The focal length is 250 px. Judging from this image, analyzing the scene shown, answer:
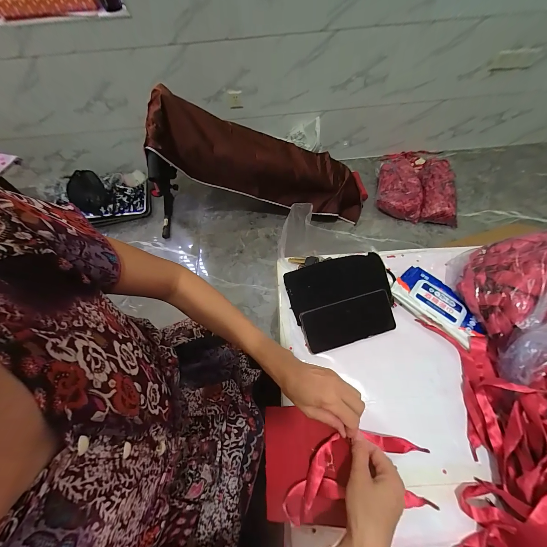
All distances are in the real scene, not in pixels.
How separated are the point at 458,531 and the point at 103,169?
235.2 cm

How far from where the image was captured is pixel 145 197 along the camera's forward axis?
5.538 feet

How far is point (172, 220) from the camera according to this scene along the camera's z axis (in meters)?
1.66

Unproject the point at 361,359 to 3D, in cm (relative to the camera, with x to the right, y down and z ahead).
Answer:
(15.7, 15.5, 44.0)

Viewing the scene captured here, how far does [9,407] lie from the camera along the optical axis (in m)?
0.15

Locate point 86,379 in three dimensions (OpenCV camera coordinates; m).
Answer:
(-0.151, 0.086, 0.199)

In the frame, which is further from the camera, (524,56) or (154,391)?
(524,56)

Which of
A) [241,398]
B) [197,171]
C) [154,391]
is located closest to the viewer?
[154,391]

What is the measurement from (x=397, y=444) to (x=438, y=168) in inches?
64.60

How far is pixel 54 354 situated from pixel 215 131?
50.86 inches

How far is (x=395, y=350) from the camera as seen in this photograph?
17.53 inches

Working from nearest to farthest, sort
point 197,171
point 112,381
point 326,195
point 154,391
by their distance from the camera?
point 112,381
point 154,391
point 197,171
point 326,195

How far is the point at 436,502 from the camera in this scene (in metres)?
0.34

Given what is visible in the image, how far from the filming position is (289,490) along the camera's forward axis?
13.66 inches

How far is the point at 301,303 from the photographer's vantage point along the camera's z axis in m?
0.47

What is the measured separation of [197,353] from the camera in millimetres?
463

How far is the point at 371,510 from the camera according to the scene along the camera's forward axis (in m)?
0.27

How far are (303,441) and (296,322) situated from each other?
0.19m

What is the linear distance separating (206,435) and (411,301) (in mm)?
422

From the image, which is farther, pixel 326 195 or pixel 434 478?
pixel 326 195

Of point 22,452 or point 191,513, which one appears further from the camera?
point 191,513

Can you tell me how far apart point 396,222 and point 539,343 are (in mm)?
1307

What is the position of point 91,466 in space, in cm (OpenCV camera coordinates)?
(-14.3, 15.2, 19.3)
